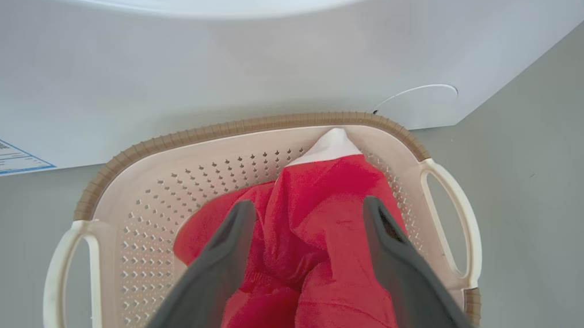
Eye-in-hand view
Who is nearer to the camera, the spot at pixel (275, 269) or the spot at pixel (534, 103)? the spot at pixel (275, 269)
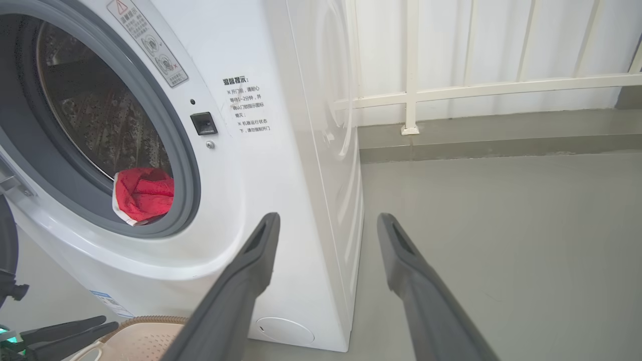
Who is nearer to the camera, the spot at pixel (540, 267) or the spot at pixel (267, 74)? the spot at pixel (267, 74)
